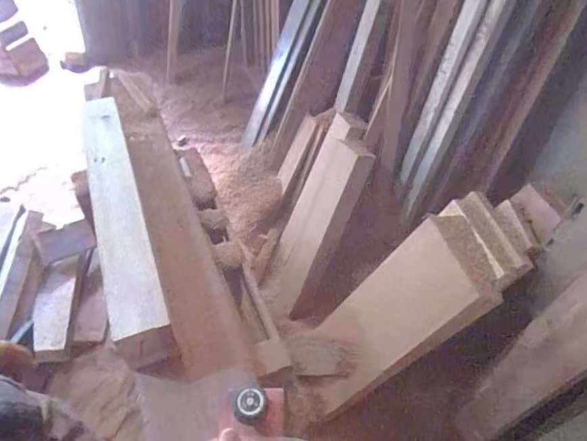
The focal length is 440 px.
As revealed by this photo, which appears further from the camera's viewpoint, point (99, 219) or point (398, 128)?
point (398, 128)

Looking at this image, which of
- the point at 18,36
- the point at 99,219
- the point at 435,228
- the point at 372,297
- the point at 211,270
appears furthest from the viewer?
the point at 18,36

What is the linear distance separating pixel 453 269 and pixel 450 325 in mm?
116

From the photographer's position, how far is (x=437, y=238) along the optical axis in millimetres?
900

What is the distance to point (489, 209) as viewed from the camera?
3.129ft

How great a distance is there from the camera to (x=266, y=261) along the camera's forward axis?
1.383m

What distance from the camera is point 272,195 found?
1.405 metres

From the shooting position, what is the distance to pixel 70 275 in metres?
1.339

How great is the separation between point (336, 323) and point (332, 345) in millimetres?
57

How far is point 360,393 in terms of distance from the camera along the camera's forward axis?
102.7 cm

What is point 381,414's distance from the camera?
1.035 meters

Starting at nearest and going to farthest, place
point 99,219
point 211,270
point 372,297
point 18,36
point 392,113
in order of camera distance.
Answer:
point 99,219 → point 211,270 → point 372,297 → point 392,113 → point 18,36

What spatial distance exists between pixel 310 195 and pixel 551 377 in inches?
30.07

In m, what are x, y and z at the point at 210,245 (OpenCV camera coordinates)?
(-0.148, 0.045, 0.779)

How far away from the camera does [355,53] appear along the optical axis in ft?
4.000

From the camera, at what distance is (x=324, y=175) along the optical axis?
1.263 metres

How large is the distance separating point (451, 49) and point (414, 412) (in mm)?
829

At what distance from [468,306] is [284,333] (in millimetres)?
519

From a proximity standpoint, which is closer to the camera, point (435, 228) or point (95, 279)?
point (435, 228)

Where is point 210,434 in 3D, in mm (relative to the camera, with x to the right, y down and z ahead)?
(-105, 271, 552)

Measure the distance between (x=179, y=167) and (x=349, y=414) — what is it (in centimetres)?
69.4

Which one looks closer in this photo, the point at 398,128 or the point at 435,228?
the point at 435,228

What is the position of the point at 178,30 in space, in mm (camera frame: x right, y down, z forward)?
(-508, -839, 1921)
